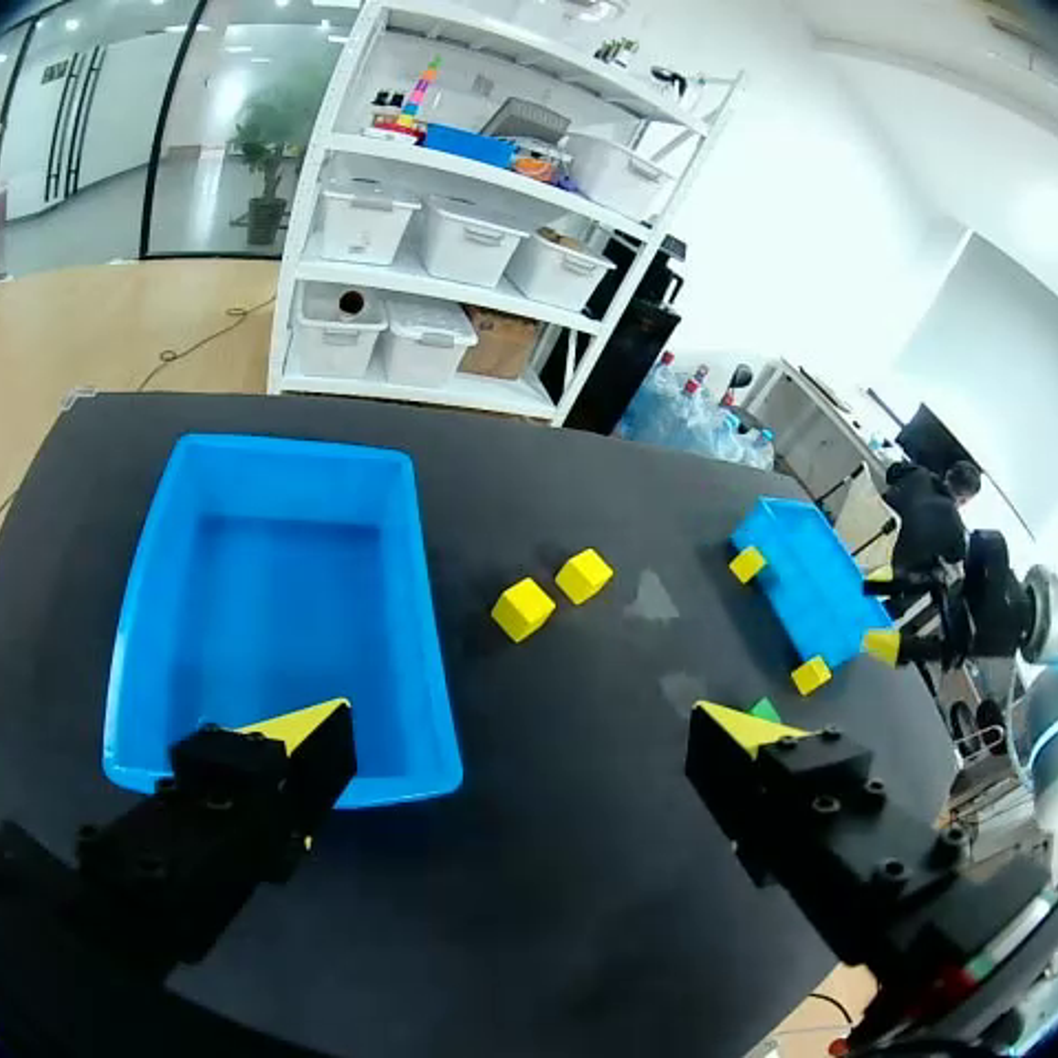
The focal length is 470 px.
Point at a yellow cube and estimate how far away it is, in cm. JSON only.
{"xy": [525, 607], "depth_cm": 32.9}
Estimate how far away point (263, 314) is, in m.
1.827
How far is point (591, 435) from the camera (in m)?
0.594
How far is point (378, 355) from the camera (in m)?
1.533
